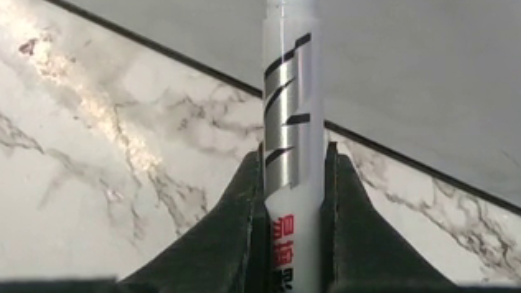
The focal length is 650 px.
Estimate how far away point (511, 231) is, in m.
0.279
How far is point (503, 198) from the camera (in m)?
0.281
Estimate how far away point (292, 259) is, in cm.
9.6
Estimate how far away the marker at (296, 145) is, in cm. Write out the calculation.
Physical size ≈ 1.0 cm
Edge pixels: (264, 145), (323, 145)
Size in the image = 323 − 264 = 59 px
Depth = focal length × physical size / size in the image = 650 × 1.0 / 59 = 11.0 cm
